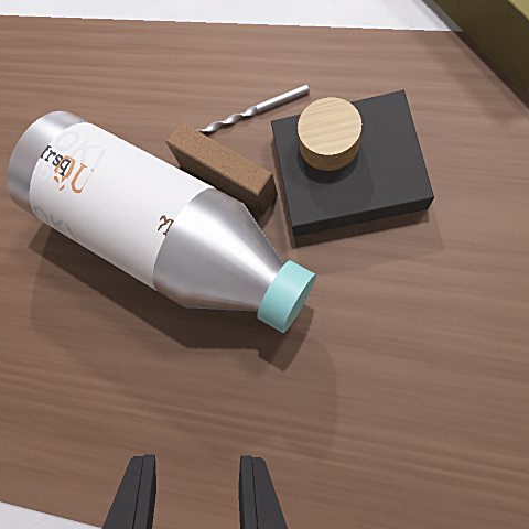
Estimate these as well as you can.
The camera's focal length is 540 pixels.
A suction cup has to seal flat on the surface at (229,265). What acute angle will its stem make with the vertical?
Approx. 28 deg.
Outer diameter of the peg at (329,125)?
Approx. 2.9 centimeters.
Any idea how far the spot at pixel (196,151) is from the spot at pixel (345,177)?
Approx. 7.4 centimeters.
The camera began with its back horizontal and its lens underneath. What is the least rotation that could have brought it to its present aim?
Approx. 15 deg.
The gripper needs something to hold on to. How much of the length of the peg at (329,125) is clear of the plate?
Approx. 1.8 centimeters.
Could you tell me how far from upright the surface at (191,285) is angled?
Approx. 38 deg.
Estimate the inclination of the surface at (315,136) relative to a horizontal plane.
Approx. 0 deg.
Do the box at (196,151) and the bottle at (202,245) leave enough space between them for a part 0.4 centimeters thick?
Yes.
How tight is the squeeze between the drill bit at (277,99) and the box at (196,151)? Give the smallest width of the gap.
Approx. 0.4 centimeters.
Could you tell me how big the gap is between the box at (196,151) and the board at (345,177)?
Approx. 0.4 centimeters.
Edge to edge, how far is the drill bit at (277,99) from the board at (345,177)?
Approx. 1.5 centimeters.
